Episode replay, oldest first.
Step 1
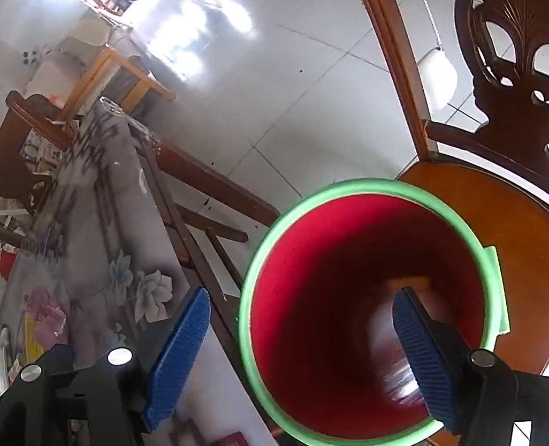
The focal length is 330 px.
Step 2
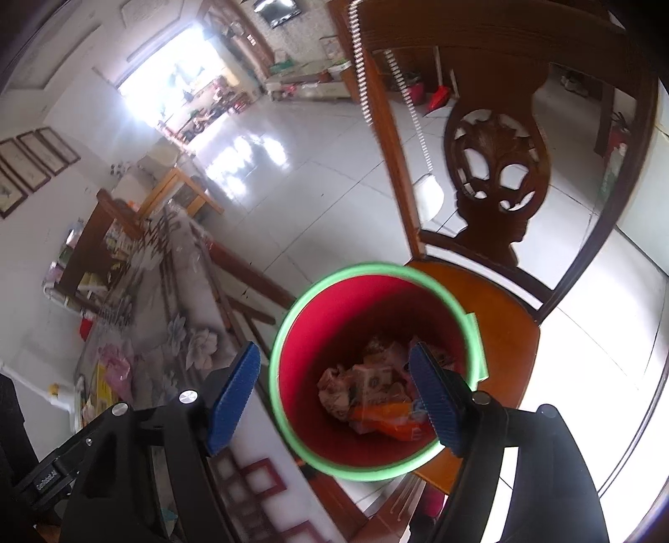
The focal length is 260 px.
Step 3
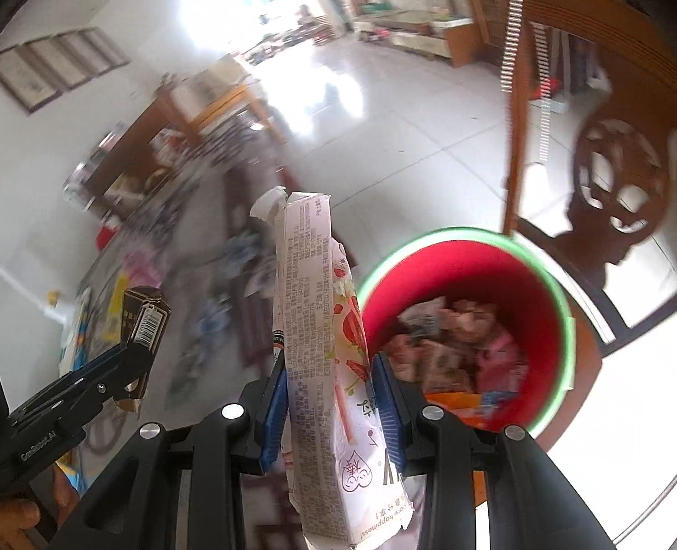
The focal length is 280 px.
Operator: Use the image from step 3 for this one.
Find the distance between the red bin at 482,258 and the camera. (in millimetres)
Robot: The camera sees the red bin at 482,258 at a depth of 296 millimetres.
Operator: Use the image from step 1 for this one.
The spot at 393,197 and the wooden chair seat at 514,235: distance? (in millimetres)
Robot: The wooden chair seat at 514,235 lies at a distance from the spot at 393,197 of about 292 millimetres.
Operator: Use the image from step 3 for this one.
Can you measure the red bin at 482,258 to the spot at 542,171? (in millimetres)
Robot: Measured in 3D, the distance from the red bin at 482,258 to the spot at 542,171 is 348 millimetres.
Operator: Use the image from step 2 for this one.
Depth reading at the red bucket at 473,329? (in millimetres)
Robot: The red bucket at 473,329 appears at a camera distance of 238 millimetres.
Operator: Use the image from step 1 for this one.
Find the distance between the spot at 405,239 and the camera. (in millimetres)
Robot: The estimated depth of the spot at 405,239 from the camera is 347 millimetres.
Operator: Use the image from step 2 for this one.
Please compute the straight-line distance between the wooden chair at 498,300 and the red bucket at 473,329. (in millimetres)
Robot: distance from the wooden chair at 498,300 to the red bucket at 473,329 is roughly 290 millimetres
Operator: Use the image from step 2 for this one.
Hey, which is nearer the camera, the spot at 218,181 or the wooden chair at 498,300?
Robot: The spot at 218,181 and the wooden chair at 498,300 differ in depth, and the closer of them is the wooden chair at 498,300.
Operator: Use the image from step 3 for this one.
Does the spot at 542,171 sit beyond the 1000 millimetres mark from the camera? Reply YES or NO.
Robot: NO.
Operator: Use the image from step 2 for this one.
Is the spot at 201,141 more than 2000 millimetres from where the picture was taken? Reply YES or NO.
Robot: YES.
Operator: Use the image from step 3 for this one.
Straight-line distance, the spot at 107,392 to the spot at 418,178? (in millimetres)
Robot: The spot at 418,178 lies at a distance from the spot at 107,392 of about 1362 millimetres.
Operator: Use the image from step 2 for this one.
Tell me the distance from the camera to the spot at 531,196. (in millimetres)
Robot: The range from the camera to the spot at 531,196 is 275 millimetres.
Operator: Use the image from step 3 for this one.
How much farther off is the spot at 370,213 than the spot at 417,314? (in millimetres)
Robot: The distance from the camera to the spot at 370,213 minus the distance to the spot at 417,314 comes out to 879 millimetres.
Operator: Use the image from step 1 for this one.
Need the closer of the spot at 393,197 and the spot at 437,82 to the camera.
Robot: Of the spot at 437,82 and the spot at 393,197, the one nearer the lens is the spot at 393,197.
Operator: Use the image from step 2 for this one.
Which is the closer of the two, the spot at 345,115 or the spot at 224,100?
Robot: For the spot at 345,115 versus the spot at 224,100, closer to the camera is the spot at 345,115.
